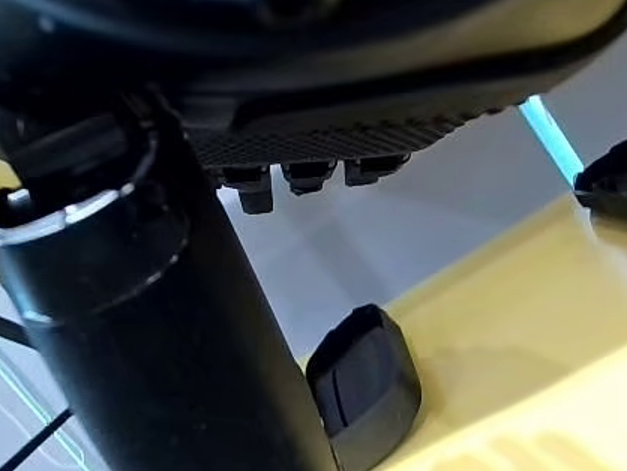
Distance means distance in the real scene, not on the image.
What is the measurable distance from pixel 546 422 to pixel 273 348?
10.64 inches

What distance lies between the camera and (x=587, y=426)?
0.840 feet

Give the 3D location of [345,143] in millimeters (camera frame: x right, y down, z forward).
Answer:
(5, -15, 77)

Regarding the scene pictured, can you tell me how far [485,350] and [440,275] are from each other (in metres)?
0.20

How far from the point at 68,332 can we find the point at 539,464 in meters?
0.27

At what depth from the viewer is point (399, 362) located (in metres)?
0.36

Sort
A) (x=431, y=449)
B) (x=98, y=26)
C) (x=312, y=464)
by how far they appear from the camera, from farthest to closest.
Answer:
(x=431, y=449) > (x=312, y=464) > (x=98, y=26)

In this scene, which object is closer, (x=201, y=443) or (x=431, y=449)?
(x=201, y=443)

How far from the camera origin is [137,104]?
0.174 feet

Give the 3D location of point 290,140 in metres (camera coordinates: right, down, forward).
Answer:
(-0.004, -0.014, 0.071)

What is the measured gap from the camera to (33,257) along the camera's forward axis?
0.05 metres

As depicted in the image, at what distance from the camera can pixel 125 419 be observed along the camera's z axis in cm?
5.4

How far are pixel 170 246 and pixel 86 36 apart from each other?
0.02 meters

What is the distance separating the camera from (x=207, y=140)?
66mm

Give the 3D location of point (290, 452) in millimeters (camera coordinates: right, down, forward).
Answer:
(-3, 31, 62)

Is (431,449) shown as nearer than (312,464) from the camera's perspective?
No

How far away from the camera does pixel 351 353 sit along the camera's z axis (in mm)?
502

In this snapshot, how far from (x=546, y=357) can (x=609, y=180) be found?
0.774ft

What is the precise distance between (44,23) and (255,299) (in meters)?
0.04

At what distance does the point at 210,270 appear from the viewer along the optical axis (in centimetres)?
5.6

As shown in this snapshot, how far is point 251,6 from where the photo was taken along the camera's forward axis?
4.7 centimetres

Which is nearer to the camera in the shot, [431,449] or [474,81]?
[474,81]

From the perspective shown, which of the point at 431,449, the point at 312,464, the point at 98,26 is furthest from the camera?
the point at 431,449
